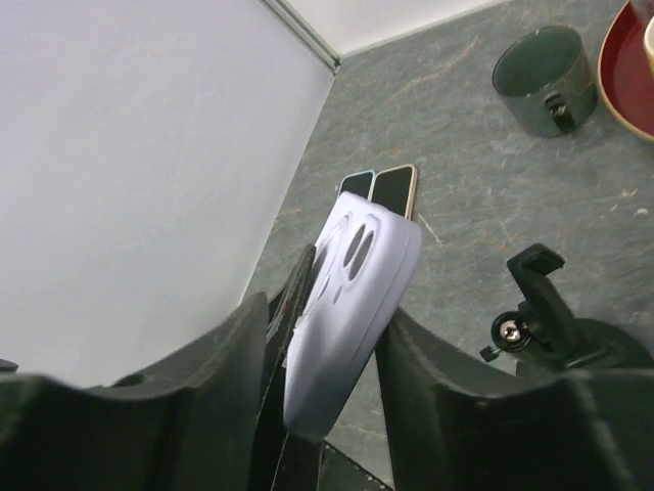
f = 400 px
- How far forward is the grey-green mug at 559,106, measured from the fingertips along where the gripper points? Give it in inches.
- 11.2 in.
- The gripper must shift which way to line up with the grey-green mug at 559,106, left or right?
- Right.
